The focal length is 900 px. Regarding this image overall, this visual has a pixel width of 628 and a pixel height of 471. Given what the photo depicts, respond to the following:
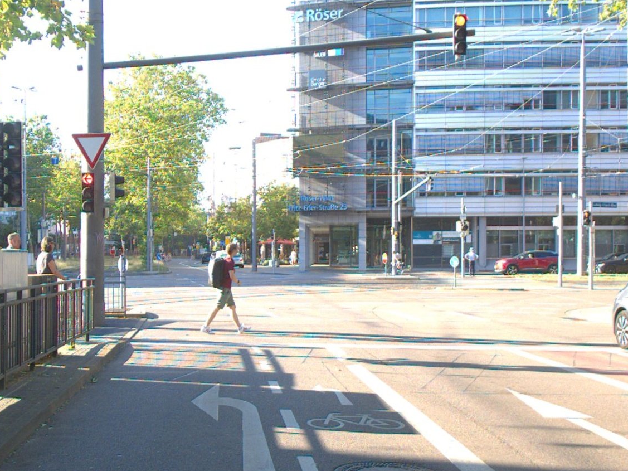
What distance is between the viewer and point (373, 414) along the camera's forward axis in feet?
28.6

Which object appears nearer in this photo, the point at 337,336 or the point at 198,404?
the point at 198,404

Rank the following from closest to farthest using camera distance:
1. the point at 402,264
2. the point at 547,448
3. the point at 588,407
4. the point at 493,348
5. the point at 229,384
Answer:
the point at 547,448 < the point at 588,407 < the point at 229,384 < the point at 493,348 < the point at 402,264

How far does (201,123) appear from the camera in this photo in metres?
77.8

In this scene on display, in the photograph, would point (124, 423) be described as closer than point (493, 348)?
Yes

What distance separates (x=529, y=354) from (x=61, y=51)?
8.55 metres

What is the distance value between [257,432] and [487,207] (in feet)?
220

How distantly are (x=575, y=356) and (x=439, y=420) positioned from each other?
6.71 metres

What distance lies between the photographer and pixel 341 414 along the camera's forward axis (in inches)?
344

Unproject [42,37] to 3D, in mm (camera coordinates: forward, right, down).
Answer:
(10670, -3269, -2277)

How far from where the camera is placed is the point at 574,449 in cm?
742

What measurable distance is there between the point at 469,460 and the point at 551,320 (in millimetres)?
16577

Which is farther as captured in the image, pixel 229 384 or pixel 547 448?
pixel 229 384

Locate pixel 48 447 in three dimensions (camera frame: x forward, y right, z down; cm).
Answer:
(683, -206, 157)

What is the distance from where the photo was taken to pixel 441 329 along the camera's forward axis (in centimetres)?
1949

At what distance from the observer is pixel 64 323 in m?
12.4

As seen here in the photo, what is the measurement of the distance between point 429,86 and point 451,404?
6611 centimetres

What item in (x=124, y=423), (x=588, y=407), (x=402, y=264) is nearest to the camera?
(x=124, y=423)

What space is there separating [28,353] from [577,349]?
30.7 ft

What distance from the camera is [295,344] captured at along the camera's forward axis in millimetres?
15503

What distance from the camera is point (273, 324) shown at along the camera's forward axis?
19.8 m

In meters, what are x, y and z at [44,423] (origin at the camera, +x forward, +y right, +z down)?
(7.74, -2.37, 1.57)

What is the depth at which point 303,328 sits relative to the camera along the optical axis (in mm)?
19141
